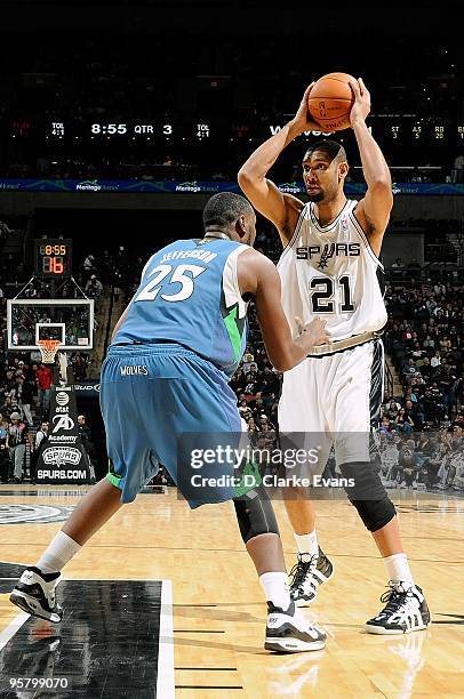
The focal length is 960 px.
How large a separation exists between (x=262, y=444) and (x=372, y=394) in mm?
11242

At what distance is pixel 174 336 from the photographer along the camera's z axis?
11.3 ft

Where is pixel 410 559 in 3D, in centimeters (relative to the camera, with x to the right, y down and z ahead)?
(127, 149, 680)

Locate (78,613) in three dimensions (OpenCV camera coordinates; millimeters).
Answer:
(-668, 1149, 4168)

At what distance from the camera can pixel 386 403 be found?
19.7 meters

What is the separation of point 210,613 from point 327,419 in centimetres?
103

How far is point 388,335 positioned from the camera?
23.7 metres

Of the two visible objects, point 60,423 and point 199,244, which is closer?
point 199,244

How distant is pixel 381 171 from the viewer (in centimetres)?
430

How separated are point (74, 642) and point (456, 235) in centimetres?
2673

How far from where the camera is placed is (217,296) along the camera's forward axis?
3.50m

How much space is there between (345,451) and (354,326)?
0.59 metres

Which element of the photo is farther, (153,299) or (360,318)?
(360,318)

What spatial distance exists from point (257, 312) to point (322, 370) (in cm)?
99

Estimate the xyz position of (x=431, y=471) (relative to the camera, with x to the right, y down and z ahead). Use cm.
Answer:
(325, 199, 1565)

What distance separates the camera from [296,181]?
92.2 ft

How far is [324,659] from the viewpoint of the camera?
3.36 m

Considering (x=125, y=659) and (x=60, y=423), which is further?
(x=60, y=423)

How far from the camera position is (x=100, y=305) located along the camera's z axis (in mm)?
25906

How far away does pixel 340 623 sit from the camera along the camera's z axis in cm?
411

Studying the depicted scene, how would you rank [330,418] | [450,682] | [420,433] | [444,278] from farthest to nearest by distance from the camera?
[444,278], [420,433], [330,418], [450,682]

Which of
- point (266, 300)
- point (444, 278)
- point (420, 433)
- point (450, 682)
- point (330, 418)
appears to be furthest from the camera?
point (444, 278)

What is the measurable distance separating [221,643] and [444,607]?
145 cm
